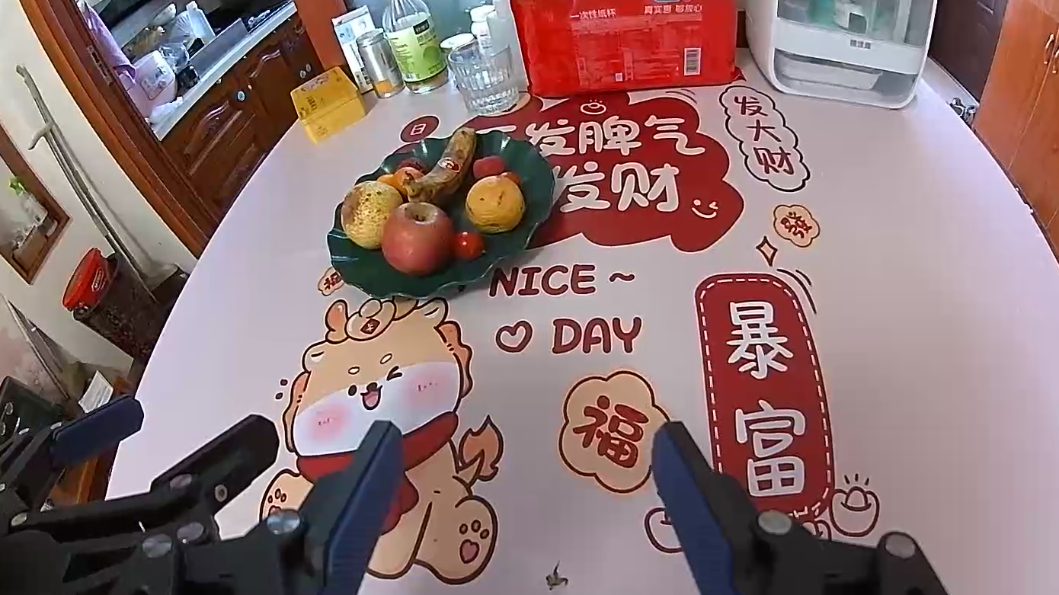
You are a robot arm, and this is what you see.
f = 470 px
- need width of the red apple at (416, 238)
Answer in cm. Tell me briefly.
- The red apple at (416, 238) has a width of 6.6 cm.
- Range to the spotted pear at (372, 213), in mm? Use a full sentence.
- The distance between the lens and the spotted pear at (372, 213) is 424 mm.
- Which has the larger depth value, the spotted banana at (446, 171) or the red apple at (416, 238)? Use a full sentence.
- Of the spotted banana at (446, 171) and the red apple at (416, 238), the camera is farther from the spotted banana.
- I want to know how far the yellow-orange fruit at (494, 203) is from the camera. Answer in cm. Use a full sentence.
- From the viewpoint of this photo, the yellow-orange fruit at (494, 203) is 40.6 cm away.
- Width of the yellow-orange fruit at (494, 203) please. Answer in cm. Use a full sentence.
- The true width of the yellow-orange fruit at (494, 203) is 5.5 cm.
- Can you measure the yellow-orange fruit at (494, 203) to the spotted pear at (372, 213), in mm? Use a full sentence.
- A straight line from the yellow-orange fruit at (494, 203) to the spotted pear at (372, 213) would be 121 mm long.
